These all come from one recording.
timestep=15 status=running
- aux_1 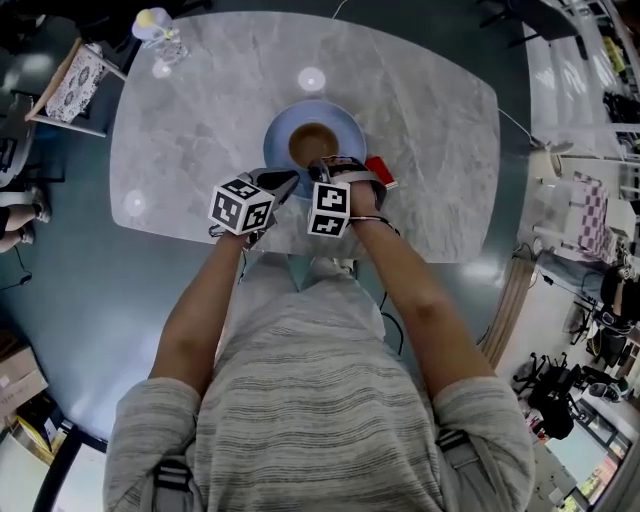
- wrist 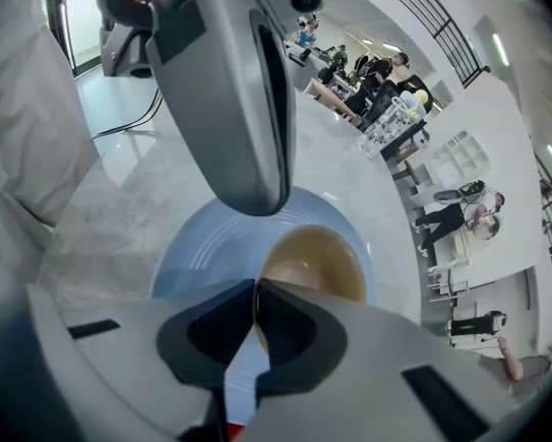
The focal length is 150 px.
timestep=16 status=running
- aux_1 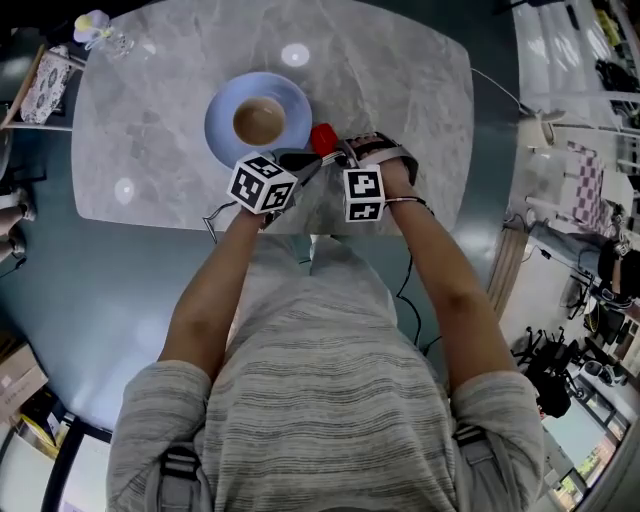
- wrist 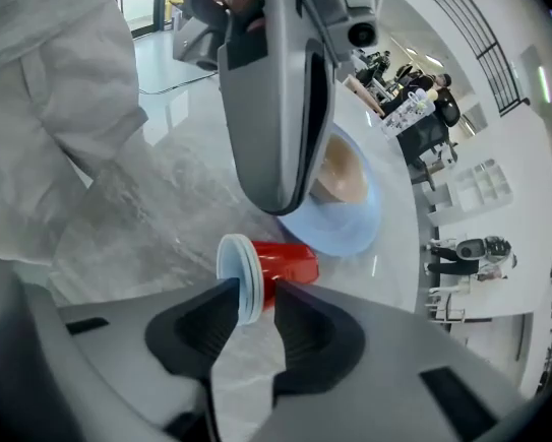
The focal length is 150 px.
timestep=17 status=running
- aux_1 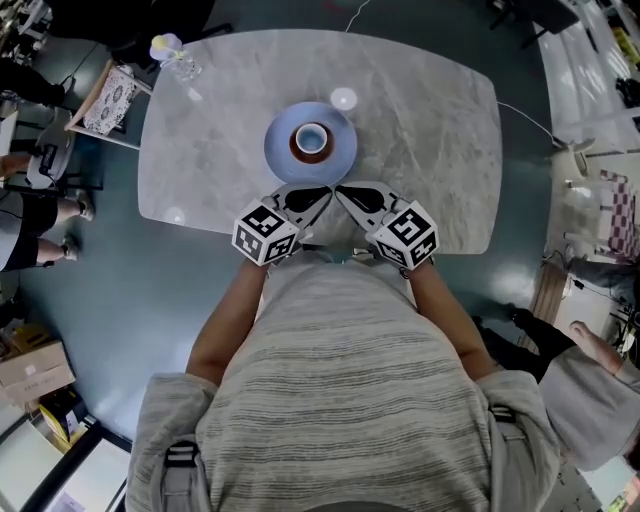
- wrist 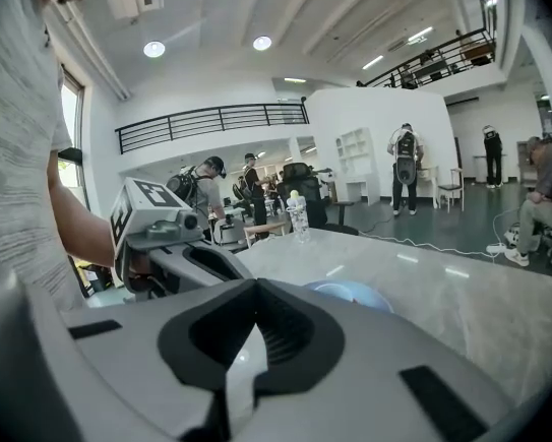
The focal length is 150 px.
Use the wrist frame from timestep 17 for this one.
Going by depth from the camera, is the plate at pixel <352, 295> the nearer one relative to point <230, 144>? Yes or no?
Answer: Yes
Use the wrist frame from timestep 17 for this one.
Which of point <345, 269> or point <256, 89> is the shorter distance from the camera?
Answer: Point <345, 269>
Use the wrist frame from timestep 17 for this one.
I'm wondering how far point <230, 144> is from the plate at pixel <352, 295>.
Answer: About 4085 millimetres
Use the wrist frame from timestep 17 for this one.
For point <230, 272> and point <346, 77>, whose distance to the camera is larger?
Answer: Point <346, 77>
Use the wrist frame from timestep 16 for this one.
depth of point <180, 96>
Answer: About 166 millimetres
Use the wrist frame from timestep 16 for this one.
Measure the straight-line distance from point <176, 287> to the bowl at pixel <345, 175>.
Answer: About 271 millimetres
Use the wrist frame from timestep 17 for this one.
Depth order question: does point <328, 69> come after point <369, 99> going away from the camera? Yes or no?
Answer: Yes
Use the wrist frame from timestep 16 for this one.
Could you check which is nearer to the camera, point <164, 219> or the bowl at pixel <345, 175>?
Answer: Point <164, 219>
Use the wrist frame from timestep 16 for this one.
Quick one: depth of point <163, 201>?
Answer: About 140 millimetres
